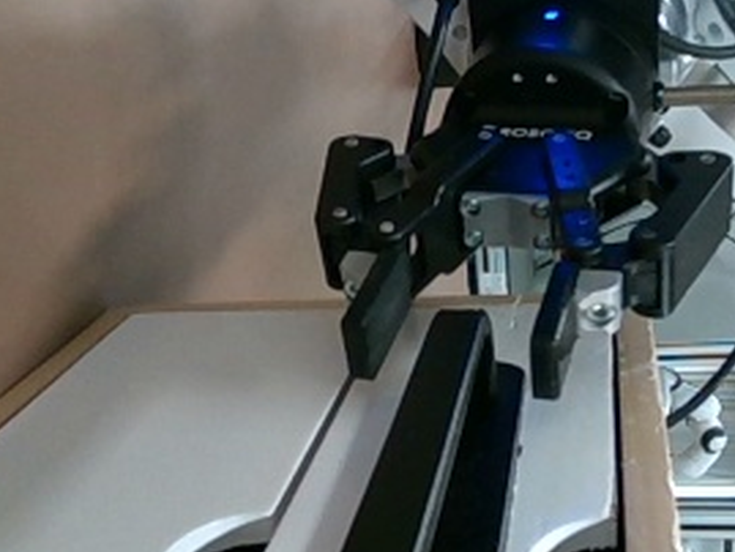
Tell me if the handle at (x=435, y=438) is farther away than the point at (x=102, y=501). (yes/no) No.
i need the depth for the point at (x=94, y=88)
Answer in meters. 0.422
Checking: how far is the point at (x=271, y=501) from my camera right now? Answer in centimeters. 26.9
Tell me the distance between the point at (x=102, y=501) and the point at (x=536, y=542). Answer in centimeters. 11.4
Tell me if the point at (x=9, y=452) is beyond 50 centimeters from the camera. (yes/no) No.
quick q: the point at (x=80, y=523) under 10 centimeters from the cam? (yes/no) No.
